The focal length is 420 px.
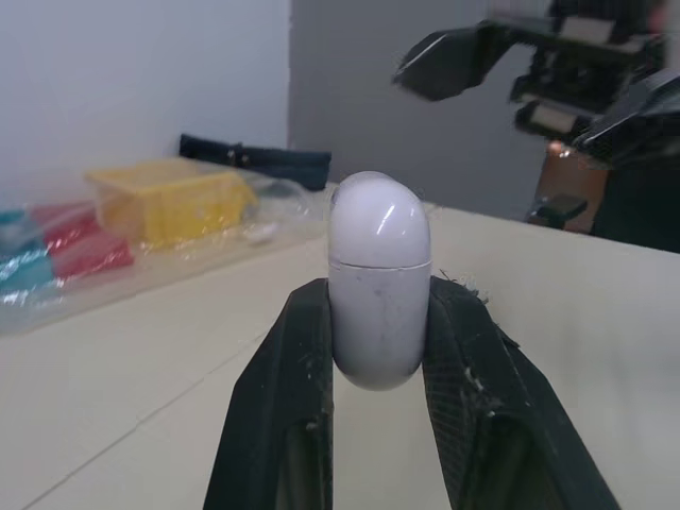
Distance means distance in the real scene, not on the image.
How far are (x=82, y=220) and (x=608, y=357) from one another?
0.519 metres

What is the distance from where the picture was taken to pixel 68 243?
412 millimetres

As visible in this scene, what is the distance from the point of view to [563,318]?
38.7 centimetres

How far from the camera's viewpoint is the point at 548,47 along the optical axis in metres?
0.181

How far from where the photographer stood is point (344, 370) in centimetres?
8.3

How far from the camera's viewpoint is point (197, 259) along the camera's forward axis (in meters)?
0.455

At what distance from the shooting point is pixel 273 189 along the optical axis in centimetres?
59.1

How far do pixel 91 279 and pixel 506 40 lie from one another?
0.395 metres

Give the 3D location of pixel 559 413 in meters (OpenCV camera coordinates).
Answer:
(0.032, 0.023, 0.060)

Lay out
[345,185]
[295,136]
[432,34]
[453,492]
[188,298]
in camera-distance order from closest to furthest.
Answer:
[453,492] < [345,185] < [432,34] < [188,298] < [295,136]

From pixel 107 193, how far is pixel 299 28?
564 millimetres

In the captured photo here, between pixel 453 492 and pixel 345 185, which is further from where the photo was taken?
pixel 345 185

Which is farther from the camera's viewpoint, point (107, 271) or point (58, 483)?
point (107, 271)

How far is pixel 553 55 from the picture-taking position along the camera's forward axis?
0.182m

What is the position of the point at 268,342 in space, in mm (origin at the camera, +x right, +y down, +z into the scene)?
(-12, 15, 71)

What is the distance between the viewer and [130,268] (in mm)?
419

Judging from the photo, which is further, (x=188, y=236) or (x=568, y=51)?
(x=188, y=236)

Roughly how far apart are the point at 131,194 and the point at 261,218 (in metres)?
0.160

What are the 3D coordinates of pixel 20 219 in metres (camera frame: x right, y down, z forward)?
(-0.347, -0.038, 0.442)

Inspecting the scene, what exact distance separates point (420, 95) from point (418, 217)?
114 mm

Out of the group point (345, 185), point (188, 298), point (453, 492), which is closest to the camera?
point (453, 492)

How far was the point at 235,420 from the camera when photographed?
60 mm
